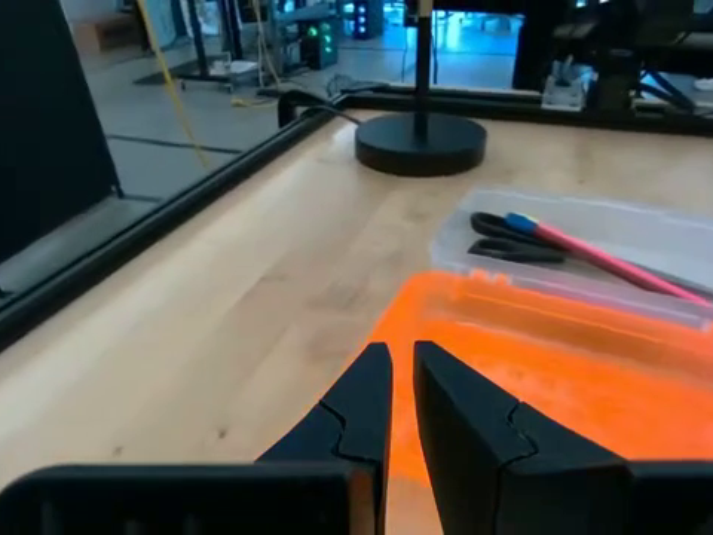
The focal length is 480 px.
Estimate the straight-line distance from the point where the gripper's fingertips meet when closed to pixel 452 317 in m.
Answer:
0.198

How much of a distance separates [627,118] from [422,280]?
0.505 m

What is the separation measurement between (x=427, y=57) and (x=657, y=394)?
16.18 inches

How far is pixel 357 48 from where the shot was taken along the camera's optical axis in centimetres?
525.7

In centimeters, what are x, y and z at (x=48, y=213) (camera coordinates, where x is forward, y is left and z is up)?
(220.6, 143.1, 25.1)

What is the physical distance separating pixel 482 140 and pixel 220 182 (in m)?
0.293

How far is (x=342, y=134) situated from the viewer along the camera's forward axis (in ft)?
2.137

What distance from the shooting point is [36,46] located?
2.076 m

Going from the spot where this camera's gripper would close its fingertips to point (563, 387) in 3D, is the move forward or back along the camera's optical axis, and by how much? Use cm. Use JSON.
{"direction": "forward", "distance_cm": 15.3}

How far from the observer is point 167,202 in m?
0.448

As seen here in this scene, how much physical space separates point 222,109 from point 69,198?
6.404ft

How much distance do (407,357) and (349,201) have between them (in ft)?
0.771

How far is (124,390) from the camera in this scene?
0.282m

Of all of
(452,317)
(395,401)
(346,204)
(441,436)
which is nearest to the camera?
(441,436)

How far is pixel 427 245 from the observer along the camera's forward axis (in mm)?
404

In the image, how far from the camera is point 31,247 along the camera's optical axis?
2169 mm

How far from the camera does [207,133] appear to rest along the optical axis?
3.492 m

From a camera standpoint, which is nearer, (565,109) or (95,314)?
(95,314)

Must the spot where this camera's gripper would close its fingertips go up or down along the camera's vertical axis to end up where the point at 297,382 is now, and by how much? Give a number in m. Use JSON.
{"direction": "down", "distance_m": 0.047}

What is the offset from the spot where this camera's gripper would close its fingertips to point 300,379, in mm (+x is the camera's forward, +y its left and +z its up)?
(173, 42, -46)

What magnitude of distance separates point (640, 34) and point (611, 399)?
49.8 centimetres

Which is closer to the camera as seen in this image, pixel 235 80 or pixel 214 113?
pixel 214 113

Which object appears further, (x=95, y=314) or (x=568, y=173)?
(x=568, y=173)

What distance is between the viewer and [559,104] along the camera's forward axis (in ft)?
2.234

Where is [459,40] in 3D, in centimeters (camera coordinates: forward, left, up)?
(427.6, -91.5, 201.0)

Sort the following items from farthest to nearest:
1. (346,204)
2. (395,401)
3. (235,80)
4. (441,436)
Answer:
(235,80), (346,204), (395,401), (441,436)

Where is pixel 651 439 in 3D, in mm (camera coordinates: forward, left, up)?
(235, -145, -85)
